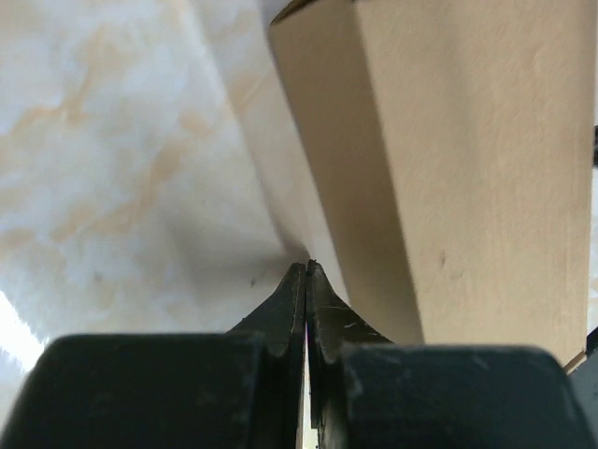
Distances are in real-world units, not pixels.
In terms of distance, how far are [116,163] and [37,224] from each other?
29 millimetres

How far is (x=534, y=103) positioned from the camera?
113 millimetres

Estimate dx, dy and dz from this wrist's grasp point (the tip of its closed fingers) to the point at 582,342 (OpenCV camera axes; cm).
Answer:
(13.1, 3.7, 2.2)

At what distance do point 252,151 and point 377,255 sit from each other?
0.057 m

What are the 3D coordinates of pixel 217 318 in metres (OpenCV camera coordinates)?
(-0.034, 0.036, 0.142)

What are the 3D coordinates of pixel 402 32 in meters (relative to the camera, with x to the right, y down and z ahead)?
(0.023, -0.046, 0.086)

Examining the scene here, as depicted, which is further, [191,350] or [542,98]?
[542,98]

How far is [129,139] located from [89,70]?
0.070 feet

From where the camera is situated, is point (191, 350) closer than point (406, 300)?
Yes

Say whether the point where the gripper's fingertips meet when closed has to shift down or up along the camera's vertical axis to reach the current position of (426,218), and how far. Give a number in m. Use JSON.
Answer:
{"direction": "up", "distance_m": 0.021}

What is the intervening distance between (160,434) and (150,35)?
113 mm

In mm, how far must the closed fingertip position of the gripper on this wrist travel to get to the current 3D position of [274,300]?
48

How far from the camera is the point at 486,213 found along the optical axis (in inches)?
4.57

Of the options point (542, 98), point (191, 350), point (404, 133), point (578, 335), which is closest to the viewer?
point (191, 350)

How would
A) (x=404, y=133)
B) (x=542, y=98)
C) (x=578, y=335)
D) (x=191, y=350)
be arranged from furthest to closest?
(x=578, y=335) → (x=542, y=98) → (x=404, y=133) → (x=191, y=350)

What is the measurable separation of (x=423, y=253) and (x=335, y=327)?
4.2 centimetres

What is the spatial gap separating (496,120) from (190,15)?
9.8 cm

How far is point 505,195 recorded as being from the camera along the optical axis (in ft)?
0.388

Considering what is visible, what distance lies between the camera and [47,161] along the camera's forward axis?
10.5cm

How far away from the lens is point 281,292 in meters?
0.108

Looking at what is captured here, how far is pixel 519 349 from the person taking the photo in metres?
0.033

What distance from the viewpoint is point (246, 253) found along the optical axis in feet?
0.459

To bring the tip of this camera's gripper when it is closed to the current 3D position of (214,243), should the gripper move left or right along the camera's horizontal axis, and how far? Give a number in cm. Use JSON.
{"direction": "left", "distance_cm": 3.4}

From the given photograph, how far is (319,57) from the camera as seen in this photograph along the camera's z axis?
0.335 feet

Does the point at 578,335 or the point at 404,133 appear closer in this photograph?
the point at 404,133

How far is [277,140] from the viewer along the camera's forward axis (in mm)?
134

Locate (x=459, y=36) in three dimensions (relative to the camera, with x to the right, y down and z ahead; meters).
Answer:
(0.040, -0.049, 0.094)
